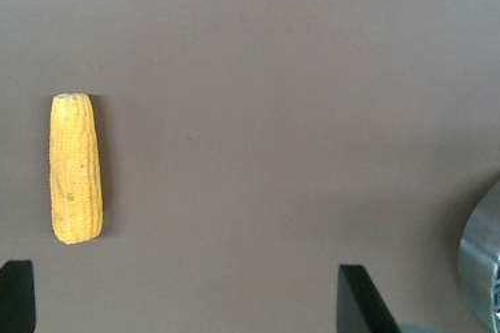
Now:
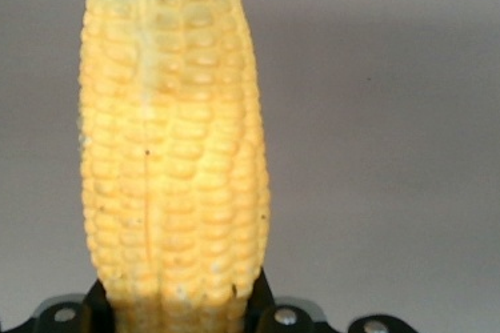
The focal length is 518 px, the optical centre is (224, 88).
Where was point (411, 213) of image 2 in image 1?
[248, 269]
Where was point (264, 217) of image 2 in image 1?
moved
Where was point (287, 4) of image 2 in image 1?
[108, 70]
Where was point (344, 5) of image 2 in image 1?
[158, 70]
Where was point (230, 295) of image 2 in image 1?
moved
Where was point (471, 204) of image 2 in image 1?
[307, 260]
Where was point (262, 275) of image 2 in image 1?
moved
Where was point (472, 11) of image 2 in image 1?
[275, 72]
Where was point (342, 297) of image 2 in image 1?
out of view
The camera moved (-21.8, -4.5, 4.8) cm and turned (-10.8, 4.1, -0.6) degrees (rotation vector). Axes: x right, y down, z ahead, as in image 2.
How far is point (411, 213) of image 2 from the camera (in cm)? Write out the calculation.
In image 1: (248, 269)
Lens distortion: small
With the camera's turn undone = (248, 269) rotated by (10.8, -4.1, 0.6) degrees = (209, 165)
Disparity in x = 209 − 411 = -202 px
Pixels from centre = 209 − 224 = -15 px
Depth = (focal length × move right − pixels from centre × move ahead) ÷ disparity = (518 × (-21.8) − (-15) × 4.8) ÷ (-202) = (-11292.4 − (-72)) ÷ (-202) = -11220.4 ÷ (-202) = 55.5 cm
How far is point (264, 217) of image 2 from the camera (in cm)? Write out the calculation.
In image 1: it moved, so can't triangulate
Depth by eye ≈ 12.3 cm
